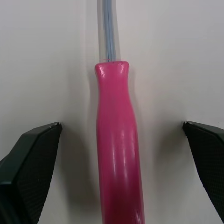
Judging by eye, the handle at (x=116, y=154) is 3.2 inches from the camera.
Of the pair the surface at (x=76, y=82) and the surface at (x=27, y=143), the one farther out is the surface at (x=76, y=82).
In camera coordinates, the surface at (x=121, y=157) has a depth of 3.2 inches.
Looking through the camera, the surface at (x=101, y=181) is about 3.2 inches away.
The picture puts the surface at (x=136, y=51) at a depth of 4.1 inches.
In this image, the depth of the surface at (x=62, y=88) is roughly 4.1 inches.
